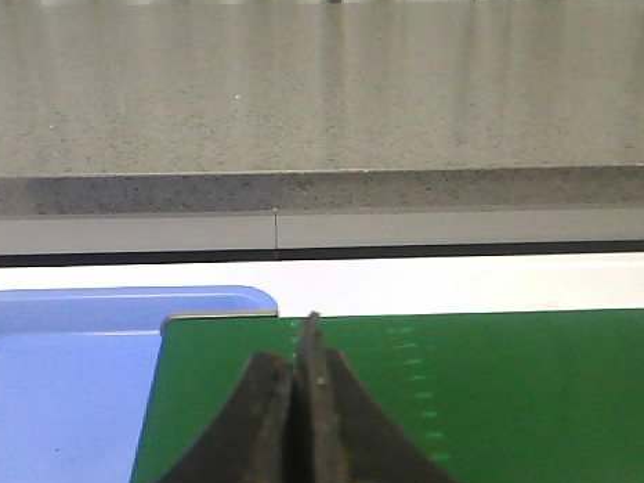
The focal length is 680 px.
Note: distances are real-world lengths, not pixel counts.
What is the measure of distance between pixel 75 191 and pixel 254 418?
1.794 ft

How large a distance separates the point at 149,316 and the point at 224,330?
0.395 feet

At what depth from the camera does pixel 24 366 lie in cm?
51.2

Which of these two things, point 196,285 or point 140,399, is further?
point 196,285

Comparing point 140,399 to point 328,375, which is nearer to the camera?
point 328,375

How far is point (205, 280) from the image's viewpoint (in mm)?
614

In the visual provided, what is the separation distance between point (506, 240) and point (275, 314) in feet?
0.92

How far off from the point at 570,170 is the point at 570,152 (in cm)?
2.8

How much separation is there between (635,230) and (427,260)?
0.19m

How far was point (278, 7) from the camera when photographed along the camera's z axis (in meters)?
1.12

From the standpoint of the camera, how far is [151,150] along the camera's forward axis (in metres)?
0.63

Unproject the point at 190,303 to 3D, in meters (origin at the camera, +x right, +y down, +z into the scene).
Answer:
(-0.107, 0.050, 0.544)

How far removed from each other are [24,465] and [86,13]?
851mm

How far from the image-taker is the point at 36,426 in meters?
0.46

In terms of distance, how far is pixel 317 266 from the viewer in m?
0.64

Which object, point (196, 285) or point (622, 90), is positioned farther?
point (622, 90)

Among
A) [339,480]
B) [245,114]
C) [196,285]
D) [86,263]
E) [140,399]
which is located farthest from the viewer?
[245,114]

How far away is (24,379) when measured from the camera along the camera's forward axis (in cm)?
49.8

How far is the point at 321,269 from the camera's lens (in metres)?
0.63

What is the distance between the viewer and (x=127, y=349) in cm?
52.8

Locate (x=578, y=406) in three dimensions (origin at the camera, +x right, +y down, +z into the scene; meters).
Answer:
(0.145, 0.093, 0.394)

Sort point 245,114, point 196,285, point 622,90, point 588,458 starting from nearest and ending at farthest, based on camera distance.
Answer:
point 588,458 → point 196,285 → point 245,114 → point 622,90

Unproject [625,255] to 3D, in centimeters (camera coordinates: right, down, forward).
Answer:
(28.3, 1.3, 65.1)
